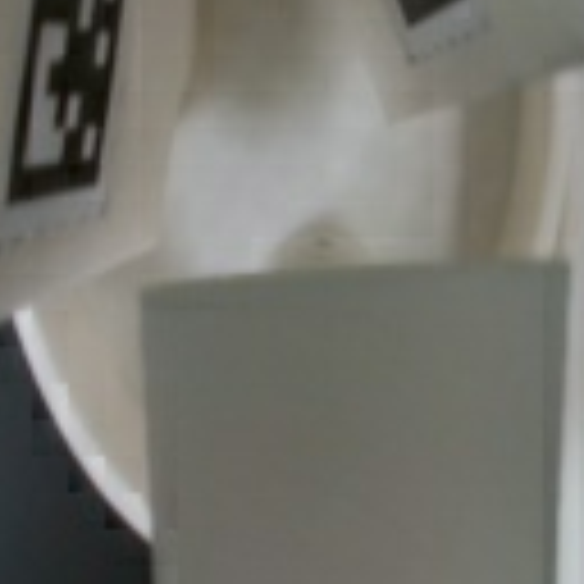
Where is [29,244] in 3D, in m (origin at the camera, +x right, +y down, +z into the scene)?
(-0.035, -0.004, 0.096)

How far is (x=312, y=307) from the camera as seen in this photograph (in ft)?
0.216

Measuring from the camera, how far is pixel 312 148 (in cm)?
14.7

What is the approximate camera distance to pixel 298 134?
0.148 metres

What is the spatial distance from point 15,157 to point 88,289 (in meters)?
0.061

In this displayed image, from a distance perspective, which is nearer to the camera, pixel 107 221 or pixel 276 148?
pixel 107 221

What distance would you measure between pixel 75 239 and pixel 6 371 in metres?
0.064

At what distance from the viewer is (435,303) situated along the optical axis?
65 millimetres

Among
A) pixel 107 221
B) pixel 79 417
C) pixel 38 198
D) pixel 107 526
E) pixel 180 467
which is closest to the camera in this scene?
pixel 180 467

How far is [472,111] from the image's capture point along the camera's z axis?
142 millimetres

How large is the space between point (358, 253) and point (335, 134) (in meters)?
0.014

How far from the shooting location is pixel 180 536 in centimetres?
7.0

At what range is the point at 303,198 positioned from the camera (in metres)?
0.148

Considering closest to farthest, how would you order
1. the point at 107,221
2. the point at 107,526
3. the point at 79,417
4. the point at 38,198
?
the point at 38,198, the point at 107,221, the point at 79,417, the point at 107,526

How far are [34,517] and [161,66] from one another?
7.3 centimetres

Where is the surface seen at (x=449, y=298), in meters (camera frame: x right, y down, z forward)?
(0.014, 0.000, 0.065)

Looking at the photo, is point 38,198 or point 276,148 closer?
point 38,198

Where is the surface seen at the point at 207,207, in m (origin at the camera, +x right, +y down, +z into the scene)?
(-0.018, -0.010, 0.150)

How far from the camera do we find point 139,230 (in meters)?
0.133

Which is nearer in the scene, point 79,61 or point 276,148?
point 79,61

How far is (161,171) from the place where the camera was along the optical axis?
0.139 metres
